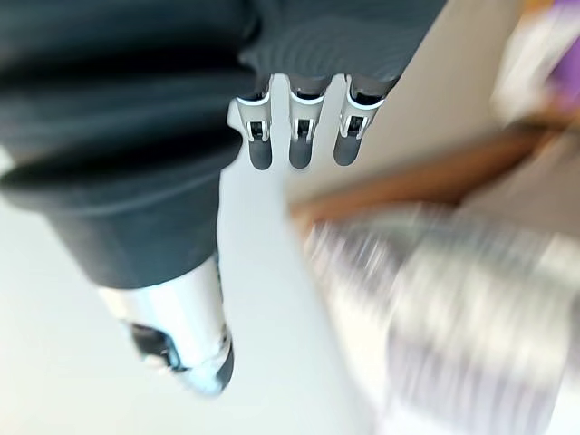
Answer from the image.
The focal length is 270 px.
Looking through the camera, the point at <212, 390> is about 110 mm away.
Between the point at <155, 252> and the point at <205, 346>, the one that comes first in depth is the point at <155, 252>.
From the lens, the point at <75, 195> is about 51 mm away.
